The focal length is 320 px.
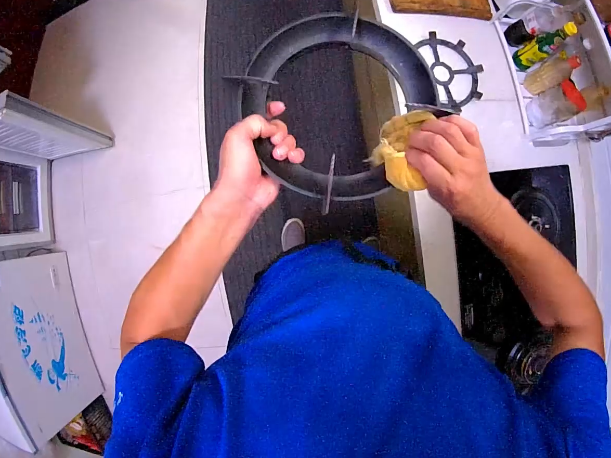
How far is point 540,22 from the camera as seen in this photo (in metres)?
0.527

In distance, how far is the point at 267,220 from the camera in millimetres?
1451

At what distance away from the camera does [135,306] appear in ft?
1.113

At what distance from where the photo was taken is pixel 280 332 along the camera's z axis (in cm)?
30.9

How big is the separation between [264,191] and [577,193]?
943mm

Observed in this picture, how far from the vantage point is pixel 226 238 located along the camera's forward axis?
34.3 cm

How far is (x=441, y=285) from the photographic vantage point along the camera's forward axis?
72.4 centimetres

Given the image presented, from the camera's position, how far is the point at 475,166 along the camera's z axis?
31.4 cm

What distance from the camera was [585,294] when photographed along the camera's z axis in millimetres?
279

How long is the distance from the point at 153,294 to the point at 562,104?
916 mm

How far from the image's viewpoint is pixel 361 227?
1295 mm

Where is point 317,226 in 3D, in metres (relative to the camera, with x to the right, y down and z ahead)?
(0.054, -0.011, 1.429)

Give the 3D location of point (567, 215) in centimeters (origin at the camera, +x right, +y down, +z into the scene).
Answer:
(76.6, -3.1, 71.0)

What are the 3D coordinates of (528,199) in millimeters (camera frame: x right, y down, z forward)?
(607, -77, 718)
